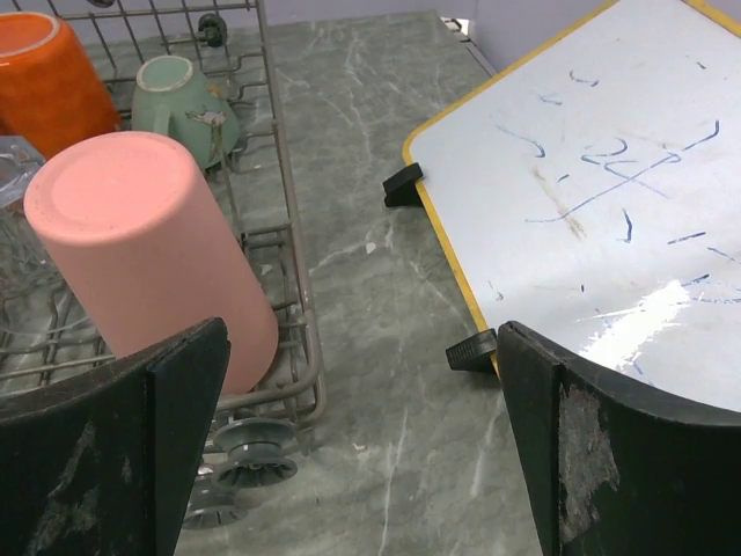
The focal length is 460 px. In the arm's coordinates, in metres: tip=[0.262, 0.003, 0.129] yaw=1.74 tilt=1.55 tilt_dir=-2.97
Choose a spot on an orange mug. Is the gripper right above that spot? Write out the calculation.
Orange mug: at (54, 99)
Spot straight below the gripper: (371, 448)
Offset right in the image ≈ -0.240 m
Offset up in the image ≈ 0.231 m
Image right, in the arm's axes = (cos(yaw), sin(yaw)) = (cos(1.74), sin(1.74)) = (-0.168, 0.986)
Image up, in the arm's axes = (-sin(yaw), cos(yaw)) = (-0.986, -0.168)
Move = offset right · image right + offset up · image up = -0.240 · (-0.168, 0.986) + 0.231 · (-0.986, -0.168) = (-0.187, -0.275) m
Target = tip + move = (0.262, 0.003) + (-0.187, -0.275) = (0.075, -0.272) m
Length of the move = √((-0.187)² + (-0.275)²) = 0.333 m
Lined up (within 0.02 m)? 0.333 ≥ 0.02, so no
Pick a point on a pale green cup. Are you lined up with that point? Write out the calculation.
Pale green cup: at (181, 107)
Spot straight below the gripper: (371, 448)
Offset right in the image ≈ -0.148 m
Offset up in the image ≈ 0.233 m
Image right, in the arm's axes = (cos(yaw), sin(yaw)) = (cos(1.74), sin(1.74)) = (-0.168, 0.986)
Image up, in the arm's axes = (-sin(yaw), cos(yaw)) = (-0.986, -0.168)
Move = offset right · image right + offset up · image up = -0.148 · (-0.168, 0.986) + 0.233 · (-0.986, -0.168) = (-0.205, -0.185) m
Target = tip + move = (0.262, 0.003) + (-0.205, -0.185) = (0.057, -0.182) m
Length of the move = √((-0.205)² + (-0.185)²) = 0.276 m
Lined up (within 0.02 m)? 0.276 ≥ 0.02, so no
